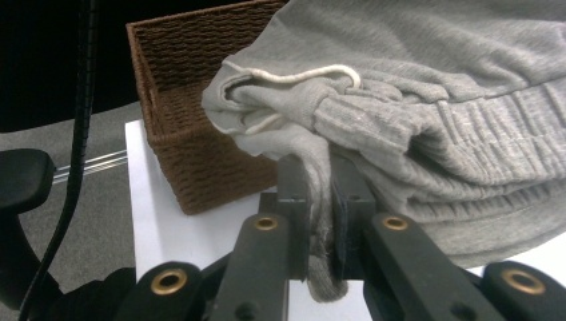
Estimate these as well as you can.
In three-dimensional space, how far apart are the spot at (124,139) and the spot at (159,83)?
=> Somewhere around 40.7 inches.
Which of these is closer to the viewer: the spot at (124,139) or the spot at (373,63)?
=> The spot at (373,63) is the nearer one.
The spot at (493,95) is it farther from camera than the spot at (110,117)? Return a boolean.
=> False
please estimate depth for the spot at (409,46)
=> Somewhere near 5.5 inches.
How much distance lies between the spot at (373,63) and the spot at (83,264), point to point?
=> approx 45.4 inches
What distance is the spot at (159,83) from the camera at?
=> The depth is 18.5 inches.
Say the depth of the spot at (83,264).
=> Somewhere near 37.9 inches.
Please compute the straight-line distance between the spot at (493,95) and the spot at (110,117).
=> approx 65.2 inches
